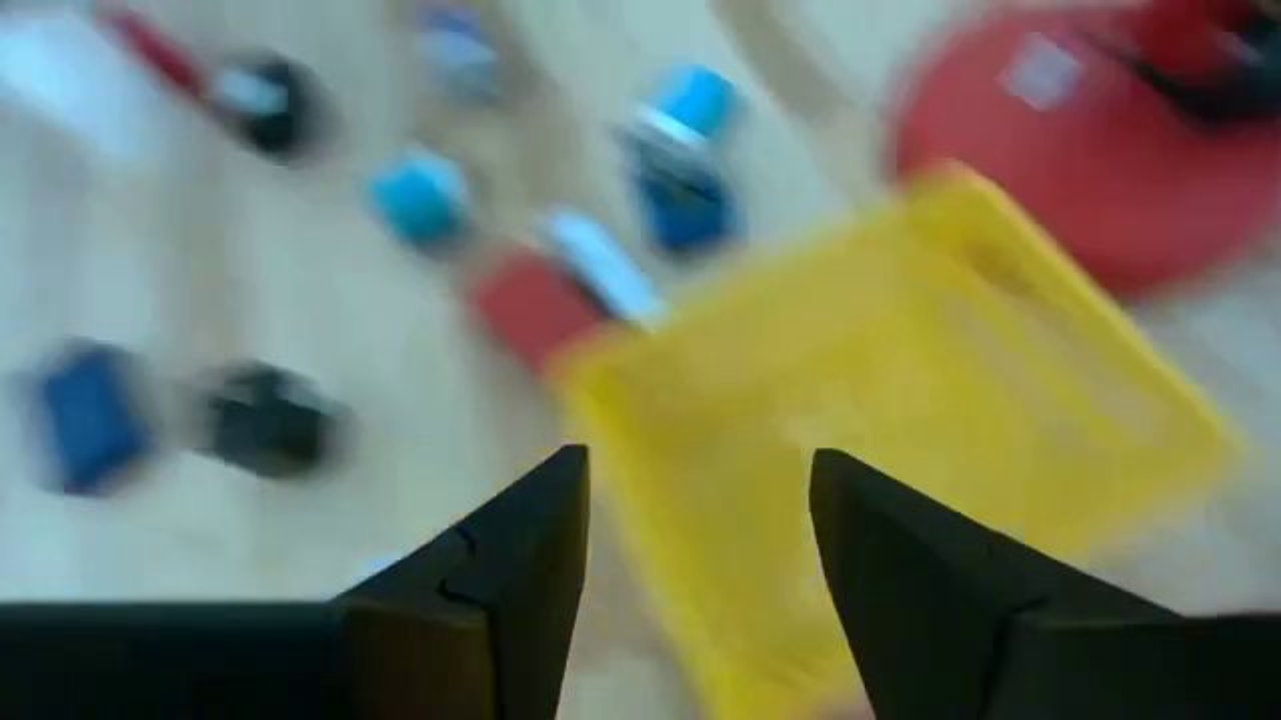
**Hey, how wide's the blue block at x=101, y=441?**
Around 3.5 cm.

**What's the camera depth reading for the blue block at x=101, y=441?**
Around 25.8 cm.

